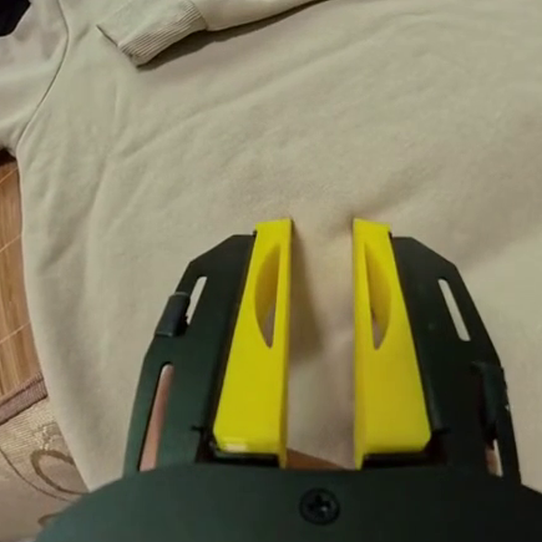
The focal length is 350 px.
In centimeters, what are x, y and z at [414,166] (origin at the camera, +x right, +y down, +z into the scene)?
(9.2, -6.7, 20.8)

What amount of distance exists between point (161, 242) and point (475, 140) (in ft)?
0.741

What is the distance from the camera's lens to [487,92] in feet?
0.678

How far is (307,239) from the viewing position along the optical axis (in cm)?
21.4

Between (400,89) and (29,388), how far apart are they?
1.204 ft

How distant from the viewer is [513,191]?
0.624 feet

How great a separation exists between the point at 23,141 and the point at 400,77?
344mm

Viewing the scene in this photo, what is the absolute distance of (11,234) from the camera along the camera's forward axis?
0.927 ft

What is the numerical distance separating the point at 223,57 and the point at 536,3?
318mm

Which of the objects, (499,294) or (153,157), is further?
(153,157)

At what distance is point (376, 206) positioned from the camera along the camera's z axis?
0.208m

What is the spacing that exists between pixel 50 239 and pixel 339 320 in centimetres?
22.0

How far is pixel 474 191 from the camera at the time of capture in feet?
0.642

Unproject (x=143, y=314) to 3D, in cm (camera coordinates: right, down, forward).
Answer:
(-8.3, 2.9, 22.5)

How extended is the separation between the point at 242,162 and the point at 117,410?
18.5cm

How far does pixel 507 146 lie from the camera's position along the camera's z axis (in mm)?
195

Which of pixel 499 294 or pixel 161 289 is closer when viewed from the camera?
pixel 499 294

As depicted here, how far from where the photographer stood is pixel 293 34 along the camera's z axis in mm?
255

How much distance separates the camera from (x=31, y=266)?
0.779ft

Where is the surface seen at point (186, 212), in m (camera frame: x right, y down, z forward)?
(-0.058, -0.039, 0.235)

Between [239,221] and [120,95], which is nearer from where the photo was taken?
[239,221]
